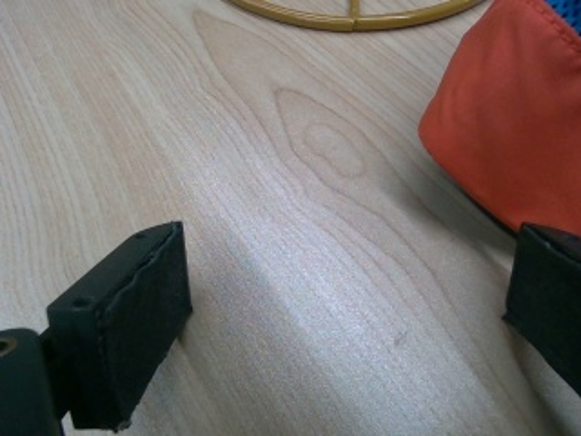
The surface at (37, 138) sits 133 millimeters from the camera.
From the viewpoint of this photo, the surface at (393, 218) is 111 millimeters away.
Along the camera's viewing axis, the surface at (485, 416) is 86 millimeters out.
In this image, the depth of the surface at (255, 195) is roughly 118 millimeters.
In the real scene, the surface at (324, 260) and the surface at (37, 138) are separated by 103 millimeters, point to point.
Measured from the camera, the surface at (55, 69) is 149 millimeters away.
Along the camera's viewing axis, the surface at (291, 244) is 109 millimeters out.
